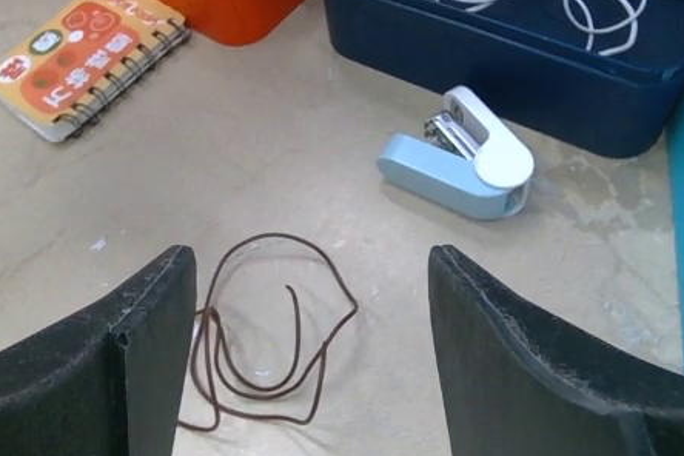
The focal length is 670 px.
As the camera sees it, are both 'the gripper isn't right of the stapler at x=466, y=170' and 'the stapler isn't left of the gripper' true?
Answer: Yes.
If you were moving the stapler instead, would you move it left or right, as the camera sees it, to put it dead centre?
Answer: Left.
